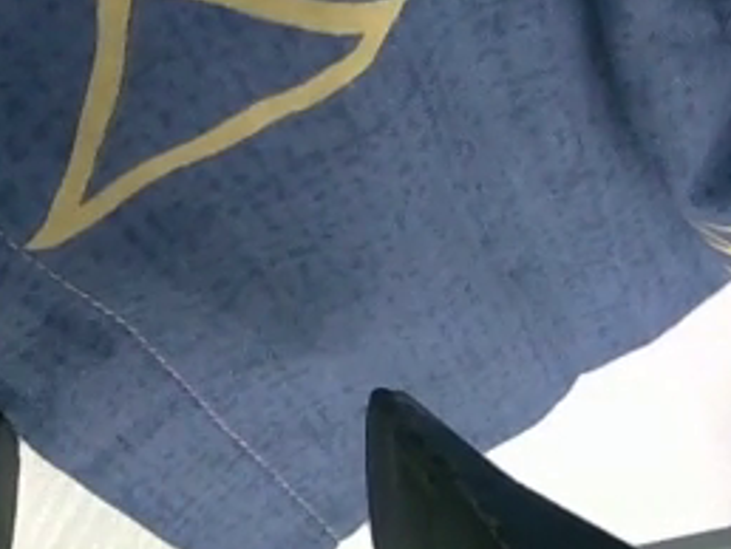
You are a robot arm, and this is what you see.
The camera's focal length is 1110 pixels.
Input: Pixel (372,86) and pixel (610,527): which of them is farther from the lens?
Output: Pixel (610,527).
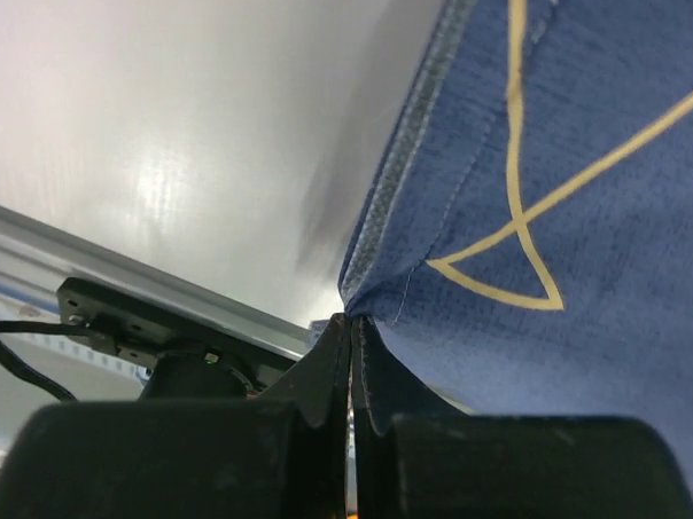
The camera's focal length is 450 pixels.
Input: Pixel (472,173) and pixel (607,487): which of them is farther from the lens?
Output: Pixel (472,173).
